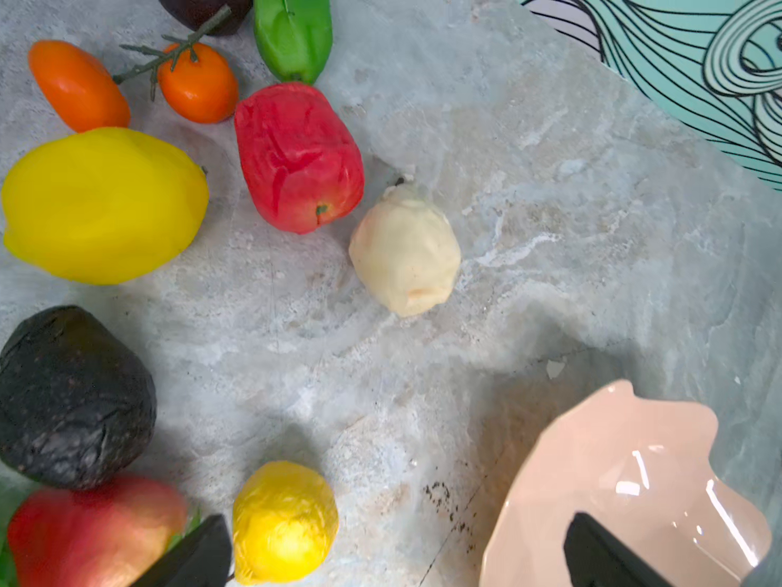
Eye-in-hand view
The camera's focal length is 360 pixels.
Along where the gripper points, the separation between its tips and the fruits located at (299, 159) is 14 centimetres.
To face the fruits located at (299, 159) head-on, the hand should translate 5 centimetres left and 8 centimetres up.
